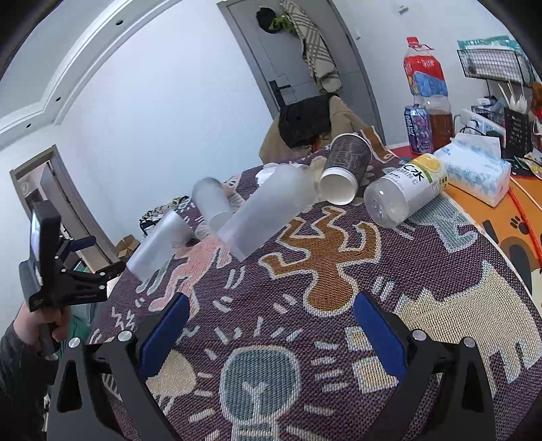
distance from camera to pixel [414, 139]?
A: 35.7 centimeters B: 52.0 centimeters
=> A: 35.7 centimeters
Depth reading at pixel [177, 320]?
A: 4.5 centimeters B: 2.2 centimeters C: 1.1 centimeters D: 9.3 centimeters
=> D: 9.3 centimeters
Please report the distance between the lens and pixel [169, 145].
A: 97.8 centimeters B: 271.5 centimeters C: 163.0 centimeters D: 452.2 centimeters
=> C: 163.0 centimeters
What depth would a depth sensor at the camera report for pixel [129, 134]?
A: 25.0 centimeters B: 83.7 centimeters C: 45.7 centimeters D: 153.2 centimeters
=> D: 153.2 centimeters
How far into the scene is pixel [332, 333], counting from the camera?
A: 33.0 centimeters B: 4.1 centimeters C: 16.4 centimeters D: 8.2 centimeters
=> C: 16.4 centimeters
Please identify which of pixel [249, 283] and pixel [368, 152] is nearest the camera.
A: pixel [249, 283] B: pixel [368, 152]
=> A: pixel [249, 283]
